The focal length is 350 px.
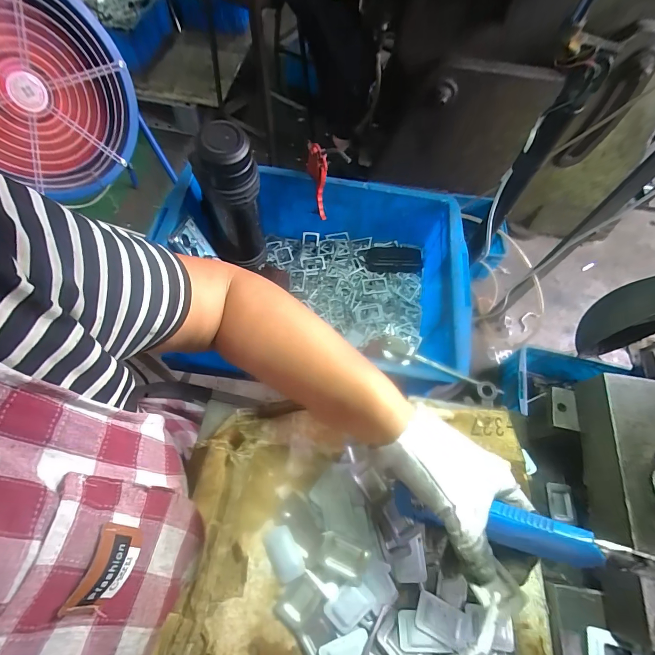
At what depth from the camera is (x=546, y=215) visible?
5.008ft

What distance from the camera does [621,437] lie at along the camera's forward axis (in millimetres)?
291

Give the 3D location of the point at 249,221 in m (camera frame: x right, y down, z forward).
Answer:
(-0.131, -0.176, 0.583)

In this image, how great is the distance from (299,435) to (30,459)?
21.3 centimetres

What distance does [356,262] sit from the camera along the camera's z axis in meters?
0.70

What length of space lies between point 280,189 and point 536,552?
0.61 metres

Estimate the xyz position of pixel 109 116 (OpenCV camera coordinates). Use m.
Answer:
(-0.535, -0.515, 0.857)

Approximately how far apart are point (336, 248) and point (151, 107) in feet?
4.39

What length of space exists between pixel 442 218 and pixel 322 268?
0.24 m

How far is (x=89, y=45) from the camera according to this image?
713 millimetres

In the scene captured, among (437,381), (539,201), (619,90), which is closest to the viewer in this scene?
(437,381)

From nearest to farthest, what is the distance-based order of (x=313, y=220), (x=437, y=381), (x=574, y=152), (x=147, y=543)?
(x=147, y=543) < (x=437, y=381) < (x=313, y=220) < (x=574, y=152)

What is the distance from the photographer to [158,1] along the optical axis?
1294mm

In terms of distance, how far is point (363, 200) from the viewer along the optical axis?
0.64 meters

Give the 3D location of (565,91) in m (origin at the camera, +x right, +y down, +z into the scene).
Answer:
(0.337, -0.335, 0.517)

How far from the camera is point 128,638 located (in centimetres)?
19.7

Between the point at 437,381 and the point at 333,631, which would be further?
the point at 437,381

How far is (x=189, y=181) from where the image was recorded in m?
0.56

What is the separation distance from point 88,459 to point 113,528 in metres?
0.04

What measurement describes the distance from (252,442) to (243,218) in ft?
1.27

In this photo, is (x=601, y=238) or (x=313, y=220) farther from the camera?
(x=601, y=238)

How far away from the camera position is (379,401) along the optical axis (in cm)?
25.3

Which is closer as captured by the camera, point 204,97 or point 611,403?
point 611,403
